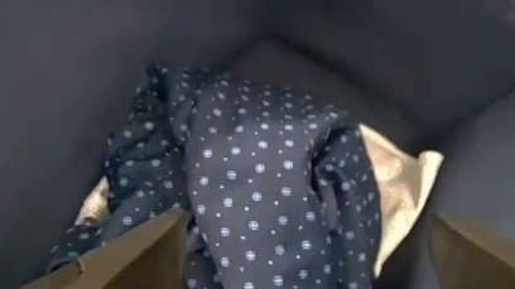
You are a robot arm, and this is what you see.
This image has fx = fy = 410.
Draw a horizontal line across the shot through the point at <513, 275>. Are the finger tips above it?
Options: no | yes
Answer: yes
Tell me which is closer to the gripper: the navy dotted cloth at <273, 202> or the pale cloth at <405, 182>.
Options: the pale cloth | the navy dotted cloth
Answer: the navy dotted cloth
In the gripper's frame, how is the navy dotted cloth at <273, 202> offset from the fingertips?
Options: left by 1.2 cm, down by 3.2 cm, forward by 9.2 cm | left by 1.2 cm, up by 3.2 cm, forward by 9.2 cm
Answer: left by 1.2 cm, down by 3.2 cm, forward by 9.2 cm
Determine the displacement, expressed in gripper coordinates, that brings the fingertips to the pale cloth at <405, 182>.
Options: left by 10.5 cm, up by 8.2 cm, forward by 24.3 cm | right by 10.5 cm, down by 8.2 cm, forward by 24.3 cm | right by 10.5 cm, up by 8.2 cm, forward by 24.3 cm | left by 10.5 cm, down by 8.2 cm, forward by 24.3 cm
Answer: right by 10.5 cm, down by 8.2 cm, forward by 24.3 cm
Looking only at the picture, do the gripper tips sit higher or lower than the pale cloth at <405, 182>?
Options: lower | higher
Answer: lower
